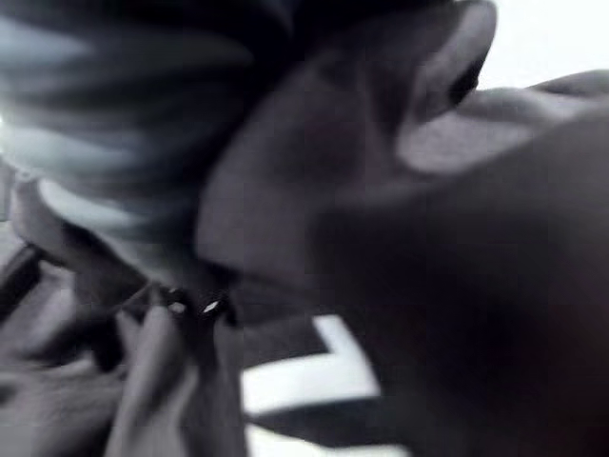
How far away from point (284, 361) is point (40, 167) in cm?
8.4

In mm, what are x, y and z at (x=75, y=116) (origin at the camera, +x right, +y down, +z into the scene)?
(-53, -31, 75)

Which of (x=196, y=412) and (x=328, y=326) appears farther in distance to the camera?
(x=196, y=412)

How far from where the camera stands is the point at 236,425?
8.6 cm

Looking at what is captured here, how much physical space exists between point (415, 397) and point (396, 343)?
0.02 meters

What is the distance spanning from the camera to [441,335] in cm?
6.8

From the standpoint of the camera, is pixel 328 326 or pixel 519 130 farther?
pixel 519 130

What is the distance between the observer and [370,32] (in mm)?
70

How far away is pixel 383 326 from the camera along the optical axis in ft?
0.20

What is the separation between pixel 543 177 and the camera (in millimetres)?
75

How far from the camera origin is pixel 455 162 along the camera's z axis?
0.08m

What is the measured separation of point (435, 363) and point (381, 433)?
24mm

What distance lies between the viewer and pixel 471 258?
7.3 centimetres

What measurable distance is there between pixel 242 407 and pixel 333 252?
0.04 metres

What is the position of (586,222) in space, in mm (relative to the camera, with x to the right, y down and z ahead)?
(69, -5, 70)

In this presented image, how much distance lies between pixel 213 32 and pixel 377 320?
7.3 cm

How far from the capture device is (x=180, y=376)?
88 mm

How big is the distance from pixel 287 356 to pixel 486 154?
7.4cm

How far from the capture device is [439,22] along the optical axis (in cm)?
7.2

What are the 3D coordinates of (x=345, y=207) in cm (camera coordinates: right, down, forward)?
(1.5, -1.0, 8.1)
